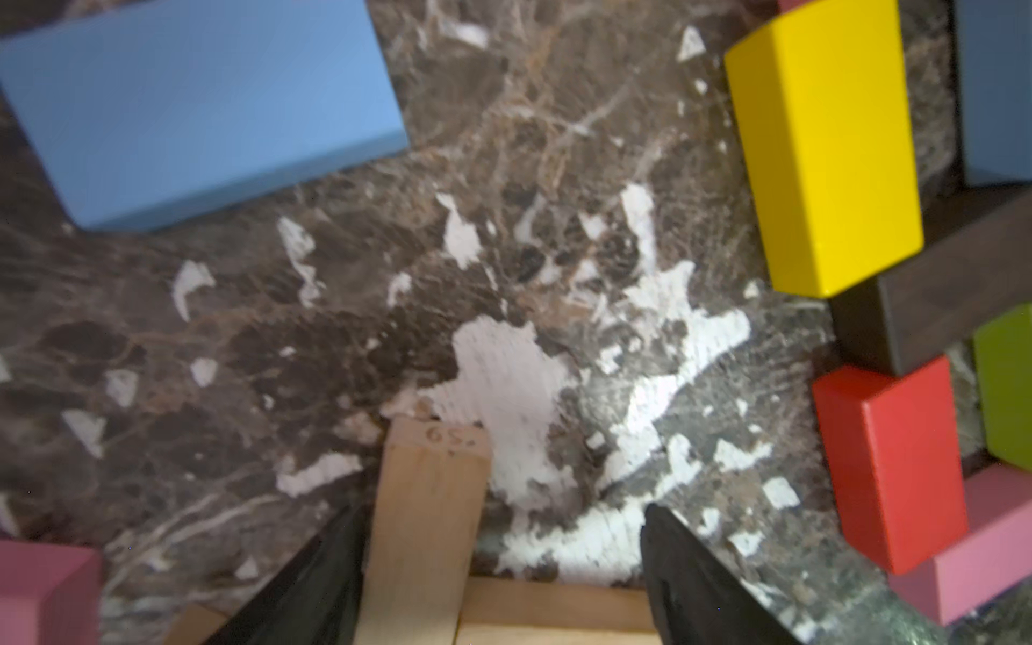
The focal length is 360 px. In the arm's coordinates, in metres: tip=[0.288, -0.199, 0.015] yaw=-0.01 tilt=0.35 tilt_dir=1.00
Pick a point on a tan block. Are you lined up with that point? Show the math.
Tan block: at (425, 530)
Going straight down, the gripper lands at: (499, 505)
Error right in the picture ~ -0.019 m
Error up in the picture ~ 0.008 m (measured parallel to the ground, though from here the point appears below the landing spot)
Picture right, in the arm's axes = (cos(yaw), sin(yaw)) = (cos(-0.01), sin(-0.01)) = (1.000, -0.010)
Picture up, in the arm's axes = (-sin(yaw), cos(yaw)) = (0.010, 1.000)
Move = error right * picture right + error up * picture up = -0.019 * (1.000, -0.010) + 0.008 * (0.010, 1.000) = (-0.019, 0.008) m
Goal = tip + move = (0.288, -0.199) + (-0.019, 0.008) = (0.269, -0.191) m
Distance to move = sqrt((-0.019)**2 + 0.008**2) = 0.021 m
Lined up (within 0.02 m)? 0.021 >= 0.02, so no
